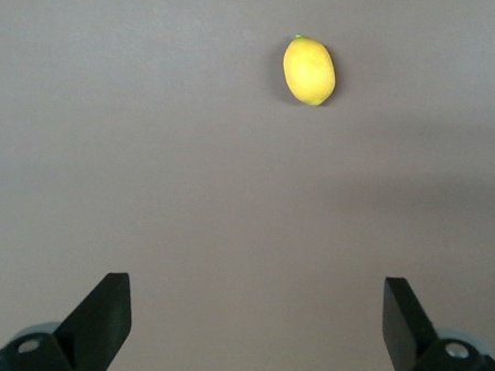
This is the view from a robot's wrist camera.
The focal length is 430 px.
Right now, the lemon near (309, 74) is 0.393 meters from the gripper tips.
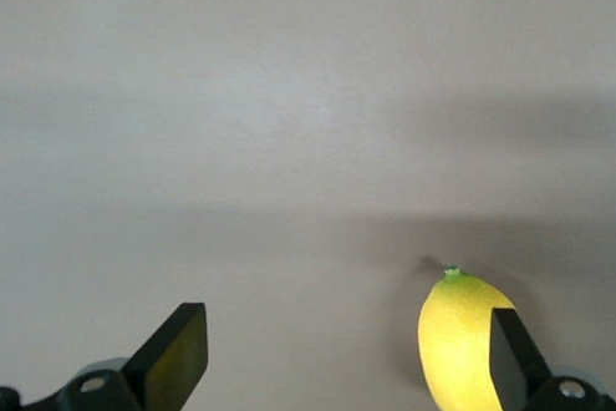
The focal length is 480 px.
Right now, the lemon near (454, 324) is 0.117 meters from the gripper tips.
